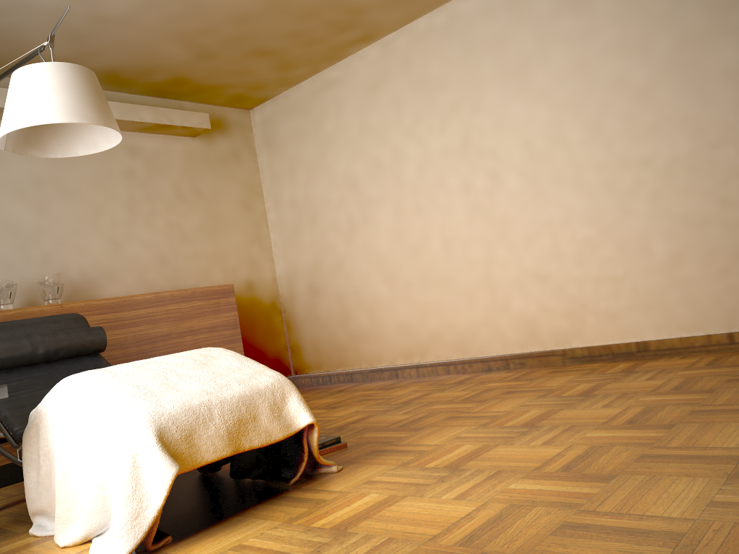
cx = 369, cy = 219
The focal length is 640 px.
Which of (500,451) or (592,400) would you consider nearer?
(500,451)

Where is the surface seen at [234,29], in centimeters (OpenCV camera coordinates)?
(-88, -124, 415)

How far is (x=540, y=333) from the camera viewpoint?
12.9 ft

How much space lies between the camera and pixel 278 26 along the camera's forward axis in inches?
166

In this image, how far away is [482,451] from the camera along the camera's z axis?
218cm

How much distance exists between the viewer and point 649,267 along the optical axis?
11.5ft

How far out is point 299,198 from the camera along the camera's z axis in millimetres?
5351

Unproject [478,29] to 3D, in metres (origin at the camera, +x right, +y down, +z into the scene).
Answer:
(0.72, -1.25, 4.18)

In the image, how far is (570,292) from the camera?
3.80 meters

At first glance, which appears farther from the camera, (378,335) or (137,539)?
(378,335)

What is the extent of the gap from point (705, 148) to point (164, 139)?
379 cm

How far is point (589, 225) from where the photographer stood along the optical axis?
3.71 metres

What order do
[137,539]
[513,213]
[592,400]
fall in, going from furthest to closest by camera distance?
1. [513,213]
2. [592,400]
3. [137,539]

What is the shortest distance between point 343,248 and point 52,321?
233cm

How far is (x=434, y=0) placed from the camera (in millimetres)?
4261

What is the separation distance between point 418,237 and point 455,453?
2404 millimetres

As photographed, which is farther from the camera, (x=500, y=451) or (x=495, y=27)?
(x=495, y=27)

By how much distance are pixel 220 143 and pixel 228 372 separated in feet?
11.5

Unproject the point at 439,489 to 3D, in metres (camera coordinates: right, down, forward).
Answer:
(0.20, 0.78, 1.85)

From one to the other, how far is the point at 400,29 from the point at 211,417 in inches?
133

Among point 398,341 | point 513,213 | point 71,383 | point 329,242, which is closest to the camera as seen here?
point 71,383

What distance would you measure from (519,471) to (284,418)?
77cm

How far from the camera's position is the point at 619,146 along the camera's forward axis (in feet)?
11.8
